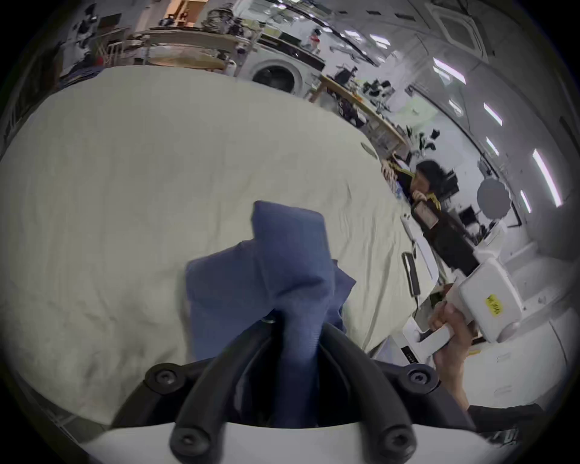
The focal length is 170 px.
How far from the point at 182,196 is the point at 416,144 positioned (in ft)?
15.092

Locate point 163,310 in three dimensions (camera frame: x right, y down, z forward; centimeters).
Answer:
(-16.2, 10.0, 16.7)

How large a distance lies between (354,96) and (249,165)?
161.6 cm

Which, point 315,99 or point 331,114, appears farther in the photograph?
point 315,99

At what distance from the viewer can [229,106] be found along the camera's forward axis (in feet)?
1.393

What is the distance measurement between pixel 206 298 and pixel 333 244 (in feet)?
0.914

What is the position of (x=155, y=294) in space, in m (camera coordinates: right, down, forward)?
(-0.174, 0.080, 0.169)

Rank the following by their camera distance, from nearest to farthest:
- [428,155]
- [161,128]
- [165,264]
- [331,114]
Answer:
[165,264], [161,128], [331,114], [428,155]

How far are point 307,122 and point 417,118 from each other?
5.079 meters

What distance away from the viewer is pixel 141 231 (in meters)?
0.186

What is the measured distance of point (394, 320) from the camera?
0.369m

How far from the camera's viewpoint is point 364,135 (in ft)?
3.588

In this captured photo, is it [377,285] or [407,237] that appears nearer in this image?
[377,285]

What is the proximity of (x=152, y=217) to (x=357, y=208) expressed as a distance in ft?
1.660

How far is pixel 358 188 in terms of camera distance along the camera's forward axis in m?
0.565

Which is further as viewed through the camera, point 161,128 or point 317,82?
point 317,82

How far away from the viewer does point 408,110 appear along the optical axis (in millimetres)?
3394

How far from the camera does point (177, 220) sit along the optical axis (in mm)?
224

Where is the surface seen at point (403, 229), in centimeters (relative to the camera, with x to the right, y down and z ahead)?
(47.8, -1.4, 62.9)

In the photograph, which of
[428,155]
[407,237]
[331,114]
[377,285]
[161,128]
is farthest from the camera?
[428,155]

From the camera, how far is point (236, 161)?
33.4cm

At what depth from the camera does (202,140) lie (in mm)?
312

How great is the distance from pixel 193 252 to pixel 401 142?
267.2cm
